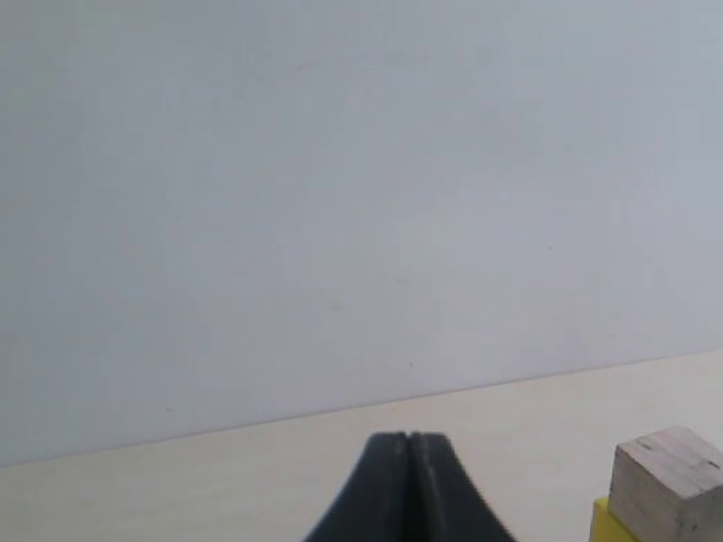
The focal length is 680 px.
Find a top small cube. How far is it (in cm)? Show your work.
Position in the image: (676, 488)
Endpoints: (633, 534), (716, 451)
Span in the image = √((716 - 633)² + (534 - 451)²) = 117 px
Actual span ≈ 6.5 cm
Distance from the camera = focal length · actual span / span in the image = 680 · 6.5 / 117 = 37.8 cm
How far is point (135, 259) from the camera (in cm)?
59.4
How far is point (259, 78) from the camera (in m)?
0.558
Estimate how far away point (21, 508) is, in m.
0.597
